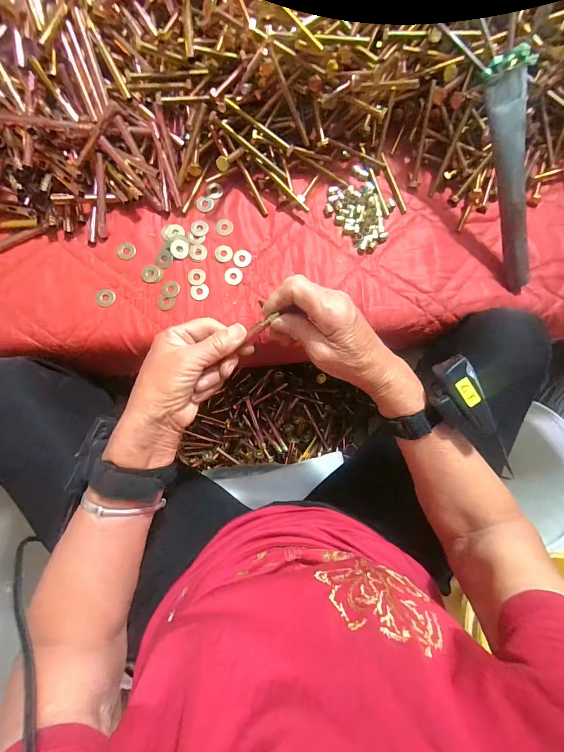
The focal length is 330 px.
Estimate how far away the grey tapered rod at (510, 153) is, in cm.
36.7
